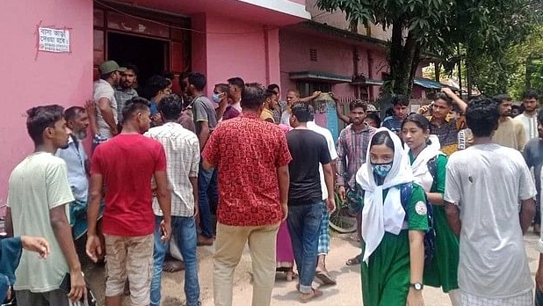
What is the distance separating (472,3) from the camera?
9.36m

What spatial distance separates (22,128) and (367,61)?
1082 centimetres

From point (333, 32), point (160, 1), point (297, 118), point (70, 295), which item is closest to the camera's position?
point (70, 295)

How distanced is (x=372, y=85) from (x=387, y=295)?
38.2 ft

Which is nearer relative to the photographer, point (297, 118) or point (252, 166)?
point (252, 166)

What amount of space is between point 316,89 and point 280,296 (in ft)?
24.8

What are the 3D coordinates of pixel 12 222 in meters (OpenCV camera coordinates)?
(-1.57, 0.42, 2.97)

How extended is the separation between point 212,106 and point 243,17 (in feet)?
8.51

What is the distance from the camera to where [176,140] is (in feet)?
14.3

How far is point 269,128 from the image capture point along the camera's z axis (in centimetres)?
386

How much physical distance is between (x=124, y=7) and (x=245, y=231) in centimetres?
439

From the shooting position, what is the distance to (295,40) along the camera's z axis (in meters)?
11.1

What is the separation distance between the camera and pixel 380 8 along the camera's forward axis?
9050 millimetres

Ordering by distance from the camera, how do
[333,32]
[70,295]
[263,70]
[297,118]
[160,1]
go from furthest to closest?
[333,32]
[263,70]
[160,1]
[297,118]
[70,295]

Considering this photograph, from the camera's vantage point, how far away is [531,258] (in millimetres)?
6000

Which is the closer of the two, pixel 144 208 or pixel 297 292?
pixel 144 208

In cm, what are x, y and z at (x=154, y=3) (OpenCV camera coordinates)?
(-165, -210, 681)

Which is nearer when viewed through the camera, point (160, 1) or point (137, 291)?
point (137, 291)

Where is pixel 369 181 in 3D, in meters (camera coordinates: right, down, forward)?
(0.62, 0.18, 3.05)

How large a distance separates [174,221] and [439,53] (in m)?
10.8

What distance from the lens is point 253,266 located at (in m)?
3.92

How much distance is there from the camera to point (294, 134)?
489 cm

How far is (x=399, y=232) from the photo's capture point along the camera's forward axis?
287cm
